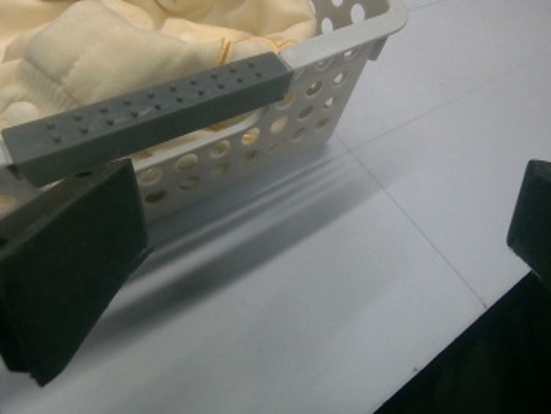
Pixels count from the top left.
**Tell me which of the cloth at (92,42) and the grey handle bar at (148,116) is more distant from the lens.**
Checking the cloth at (92,42) against the grey handle bar at (148,116), the farther from the camera turns out to be the cloth.

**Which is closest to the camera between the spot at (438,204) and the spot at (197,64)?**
Weighing the spot at (438,204) against the spot at (197,64) for camera distance, the nearer is the spot at (197,64).

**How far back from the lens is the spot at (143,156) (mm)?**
The scene depth at the spot at (143,156) is 142 mm.

